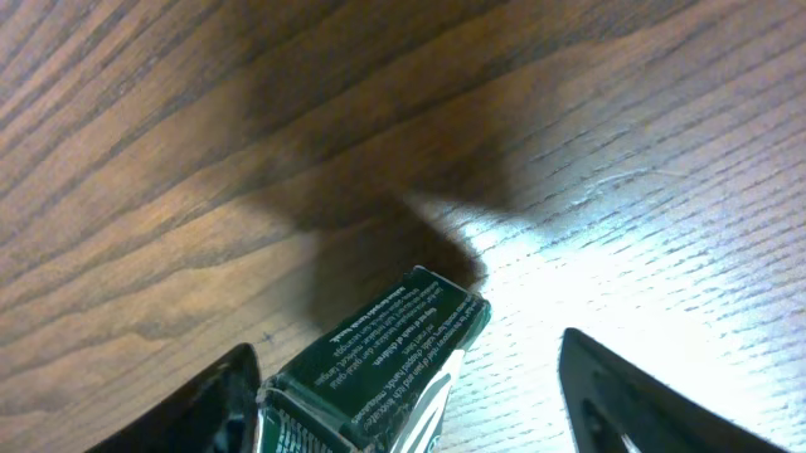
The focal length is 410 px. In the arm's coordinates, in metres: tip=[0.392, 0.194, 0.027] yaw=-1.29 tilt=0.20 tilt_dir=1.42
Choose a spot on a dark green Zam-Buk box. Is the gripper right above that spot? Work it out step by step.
Dark green Zam-Buk box: pixel (354, 398)
Spot straight below the gripper: (421, 296)
Gap right in the image ≈ -0.005 m
Gap up in the image ≈ 0.009 m, after correcting for the viewing angle (in raw pixels, the point is below the landing spot)
Image right, in the arm's axes = (cos(yaw), sin(yaw)) = (cos(-1.29), sin(-1.29)) = (0.277, -0.961)
Image up, in the arm's axes = (-sin(yaw), cos(yaw)) = (0.961, 0.277)
Move = gap right · image right + gap up · image up = -0.005 · (0.277, -0.961) + 0.009 · (0.961, 0.277) = (0.007, 0.007) m
Target = tip + move = (0.392, 0.194) + (0.007, 0.007) = (0.399, 0.201) m
Distance to move = √(0.007² + 0.007²) = 0.010 m
Lined up (within 0.02 m)? 0.010 < 0.02, so yes
